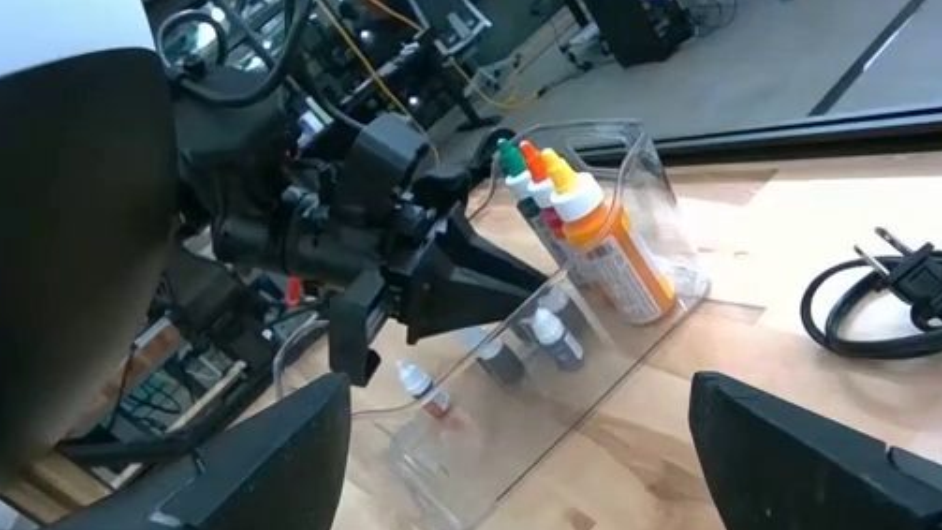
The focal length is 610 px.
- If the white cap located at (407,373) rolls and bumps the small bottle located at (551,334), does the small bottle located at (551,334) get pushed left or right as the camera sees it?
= right
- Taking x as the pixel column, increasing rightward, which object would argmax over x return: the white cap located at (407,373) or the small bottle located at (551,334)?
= the small bottle
